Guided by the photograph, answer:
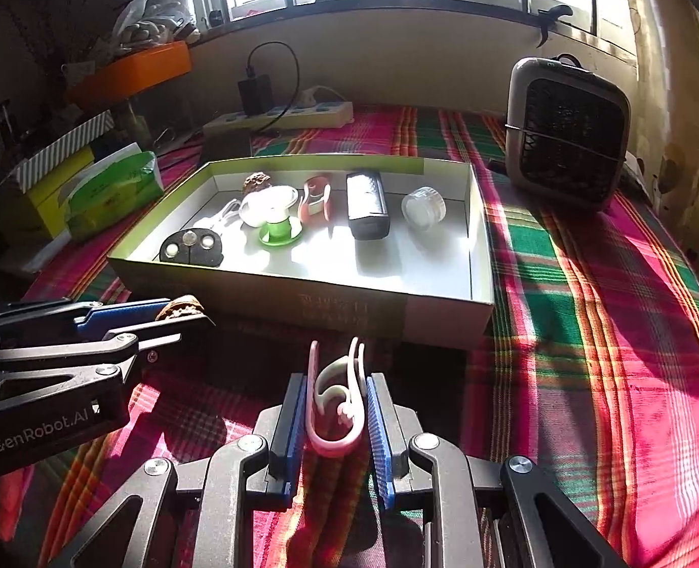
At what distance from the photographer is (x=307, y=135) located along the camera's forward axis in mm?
393

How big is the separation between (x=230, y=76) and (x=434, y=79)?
393 mm

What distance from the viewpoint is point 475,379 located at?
13.6 centimetres

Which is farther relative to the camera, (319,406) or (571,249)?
(571,249)

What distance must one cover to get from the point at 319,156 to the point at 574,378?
0.792 ft

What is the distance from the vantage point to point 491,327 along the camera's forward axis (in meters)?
0.15

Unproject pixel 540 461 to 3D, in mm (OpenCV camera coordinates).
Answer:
(87, 77, 102)

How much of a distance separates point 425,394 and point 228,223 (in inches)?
7.95

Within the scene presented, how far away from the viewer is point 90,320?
0.11m

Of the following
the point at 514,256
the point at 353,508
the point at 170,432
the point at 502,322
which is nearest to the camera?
the point at 353,508

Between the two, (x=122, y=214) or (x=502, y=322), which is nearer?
(x=502, y=322)

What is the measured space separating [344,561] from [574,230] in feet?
0.91

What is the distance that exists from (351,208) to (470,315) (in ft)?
0.37

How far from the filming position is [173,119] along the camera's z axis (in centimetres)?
50.9

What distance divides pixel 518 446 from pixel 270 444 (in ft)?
0.35

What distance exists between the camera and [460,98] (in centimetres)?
45.8

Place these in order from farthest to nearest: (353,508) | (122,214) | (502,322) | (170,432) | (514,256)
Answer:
1. (122,214)
2. (514,256)
3. (502,322)
4. (170,432)
5. (353,508)

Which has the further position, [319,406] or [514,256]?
[514,256]

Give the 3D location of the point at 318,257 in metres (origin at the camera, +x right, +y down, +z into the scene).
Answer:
(-0.020, -0.018, 0.203)

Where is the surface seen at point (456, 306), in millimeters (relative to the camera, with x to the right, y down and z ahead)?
(45, 9, 126)

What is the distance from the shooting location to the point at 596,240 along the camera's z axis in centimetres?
20.5

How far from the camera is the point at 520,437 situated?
113mm

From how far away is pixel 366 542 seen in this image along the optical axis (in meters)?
0.09
